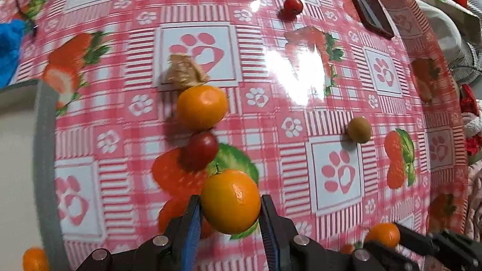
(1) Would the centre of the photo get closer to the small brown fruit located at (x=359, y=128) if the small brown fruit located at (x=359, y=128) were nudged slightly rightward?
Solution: no
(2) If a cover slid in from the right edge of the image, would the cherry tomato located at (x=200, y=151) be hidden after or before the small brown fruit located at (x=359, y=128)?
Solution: after
